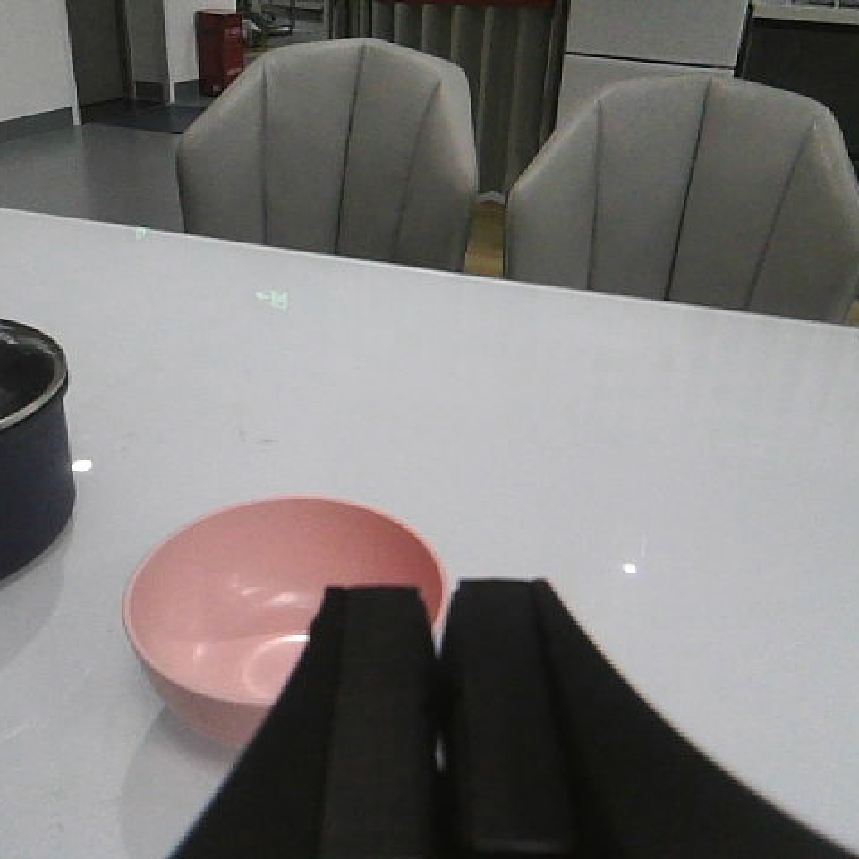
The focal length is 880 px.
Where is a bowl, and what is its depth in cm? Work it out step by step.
Position in the image: (221, 603)
Edges: (147, 676), (402, 522)
Apparent span = √((402 - 147)² + (676 - 522)²) = 298 px
Real span ≈ 13.4 cm
Depth = focal length × real span / apparent span = 880 × 13.4 / 298 = 39.6 cm
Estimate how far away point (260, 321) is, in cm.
78.6
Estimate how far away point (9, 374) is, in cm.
46.8
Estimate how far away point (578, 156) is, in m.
1.250
